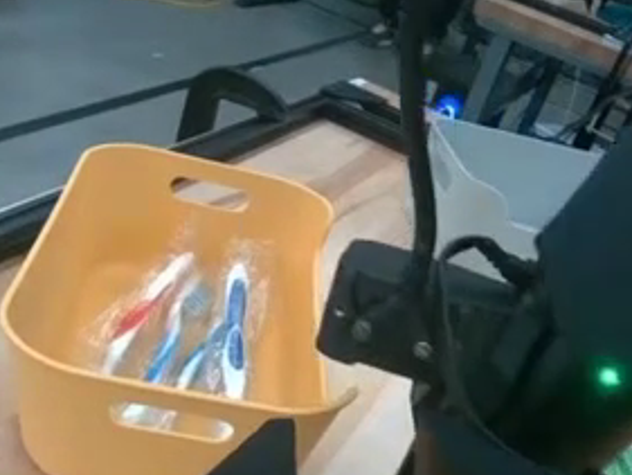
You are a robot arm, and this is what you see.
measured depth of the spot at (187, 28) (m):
4.10
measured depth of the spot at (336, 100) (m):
0.83
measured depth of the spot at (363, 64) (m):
4.14
